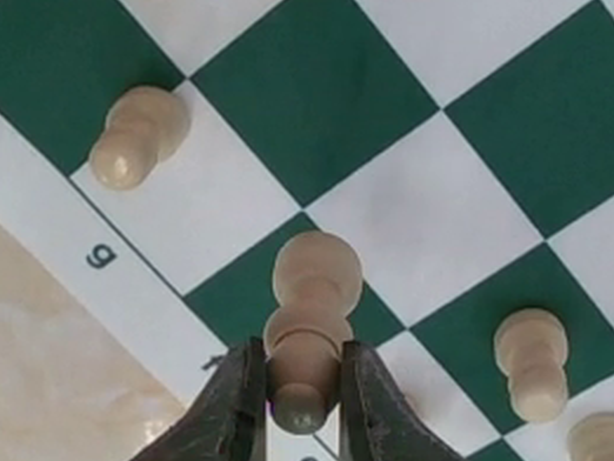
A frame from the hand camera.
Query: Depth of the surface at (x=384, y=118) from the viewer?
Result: 7.5 inches
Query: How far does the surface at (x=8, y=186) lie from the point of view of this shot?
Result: 8.1 inches
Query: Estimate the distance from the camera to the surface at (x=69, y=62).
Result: 7.6 inches
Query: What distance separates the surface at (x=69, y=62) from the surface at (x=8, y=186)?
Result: 1.3 inches
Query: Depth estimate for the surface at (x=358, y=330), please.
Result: 8.3 inches
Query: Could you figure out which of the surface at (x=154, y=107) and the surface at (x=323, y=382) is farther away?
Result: The surface at (x=154, y=107)
